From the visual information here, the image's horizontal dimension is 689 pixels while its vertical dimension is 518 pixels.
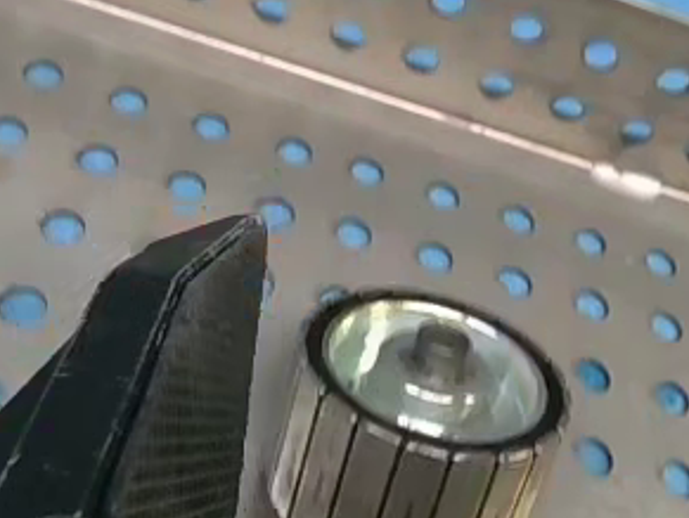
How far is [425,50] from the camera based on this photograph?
16.9cm

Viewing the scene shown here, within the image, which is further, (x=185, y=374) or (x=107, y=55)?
(x=107, y=55)

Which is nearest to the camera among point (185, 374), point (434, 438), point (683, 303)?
point (185, 374)

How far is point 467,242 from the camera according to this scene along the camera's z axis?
0.163 meters

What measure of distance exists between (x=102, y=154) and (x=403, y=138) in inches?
2.16

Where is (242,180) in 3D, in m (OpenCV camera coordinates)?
(-0.017, -0.013, 0.158)

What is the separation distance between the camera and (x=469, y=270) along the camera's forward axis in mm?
160

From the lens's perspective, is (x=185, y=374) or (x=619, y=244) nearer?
(x=185, y=374)

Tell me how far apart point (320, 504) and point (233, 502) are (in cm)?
2.7

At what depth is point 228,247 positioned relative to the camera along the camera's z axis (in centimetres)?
9.1

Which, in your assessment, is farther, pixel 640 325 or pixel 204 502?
pixel 640 325

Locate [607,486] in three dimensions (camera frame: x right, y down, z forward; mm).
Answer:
(40, 35, 142)

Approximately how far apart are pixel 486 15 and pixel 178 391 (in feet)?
0.359

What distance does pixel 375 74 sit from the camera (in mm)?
175

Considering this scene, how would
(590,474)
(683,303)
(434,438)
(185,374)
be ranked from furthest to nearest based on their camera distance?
(683,303), (590,474), (434,438), (185,374)

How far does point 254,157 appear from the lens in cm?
16.2

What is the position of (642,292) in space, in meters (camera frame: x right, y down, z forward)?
(0.055, 0.006, 0.168)

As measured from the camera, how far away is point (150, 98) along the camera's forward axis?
0.534 ft

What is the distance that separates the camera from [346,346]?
119 millimetres

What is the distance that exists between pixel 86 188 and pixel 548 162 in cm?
8.8

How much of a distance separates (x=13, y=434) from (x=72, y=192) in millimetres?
85

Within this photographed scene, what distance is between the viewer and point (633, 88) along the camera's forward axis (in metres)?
0.169
